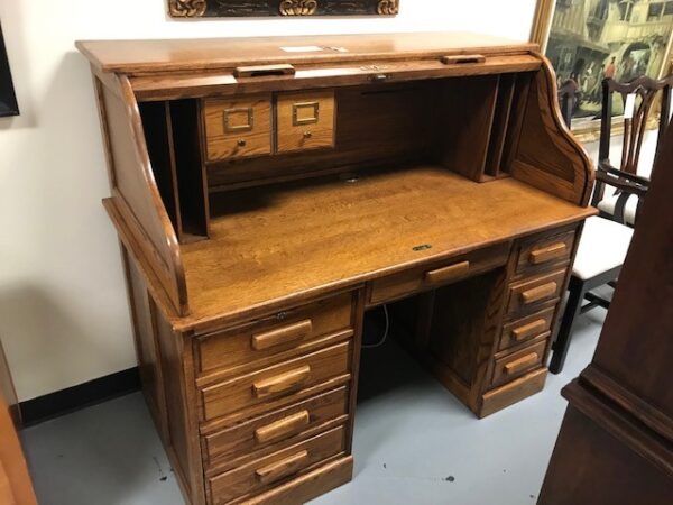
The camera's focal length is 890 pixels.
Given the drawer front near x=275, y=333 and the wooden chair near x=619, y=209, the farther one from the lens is the wooden chair.
